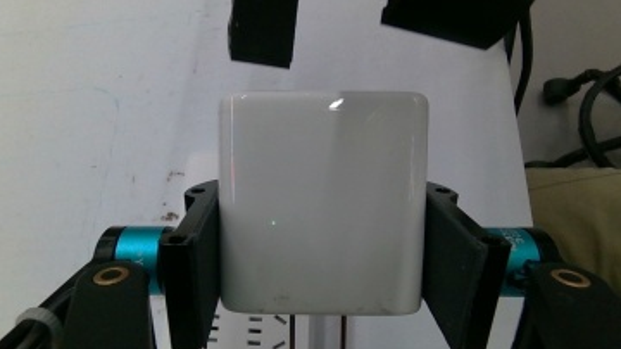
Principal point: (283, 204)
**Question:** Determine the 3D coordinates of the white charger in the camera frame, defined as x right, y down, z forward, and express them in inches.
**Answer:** 0.4, -0.5, 3.4

